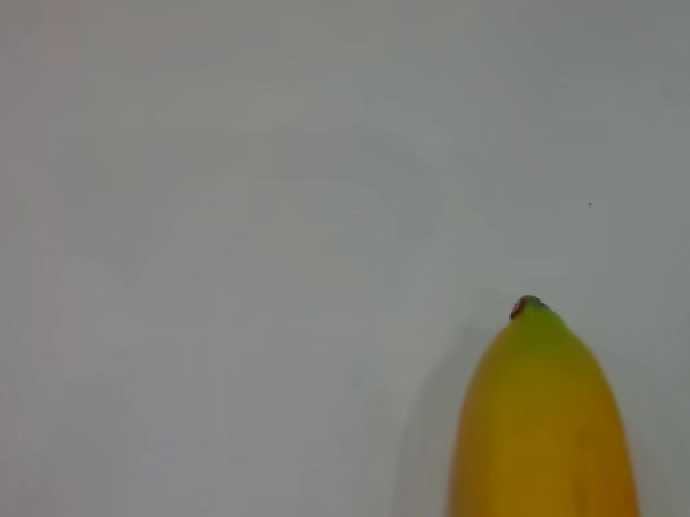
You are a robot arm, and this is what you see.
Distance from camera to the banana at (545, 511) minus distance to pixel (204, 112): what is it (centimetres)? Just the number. -11.7
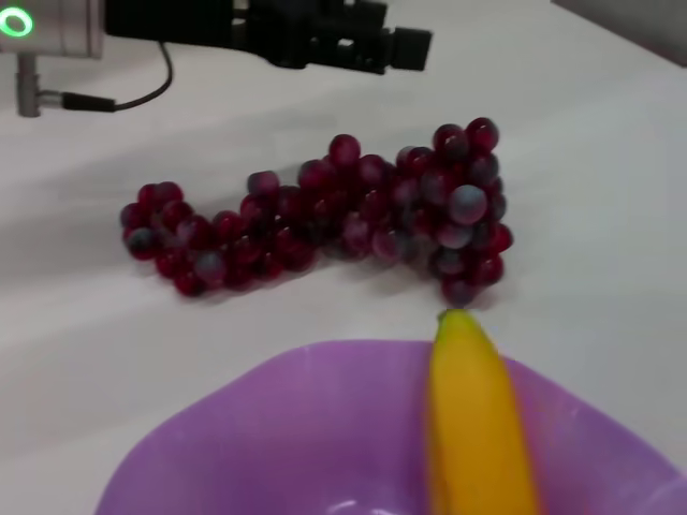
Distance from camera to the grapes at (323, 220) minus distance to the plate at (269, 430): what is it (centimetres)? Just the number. 10.5
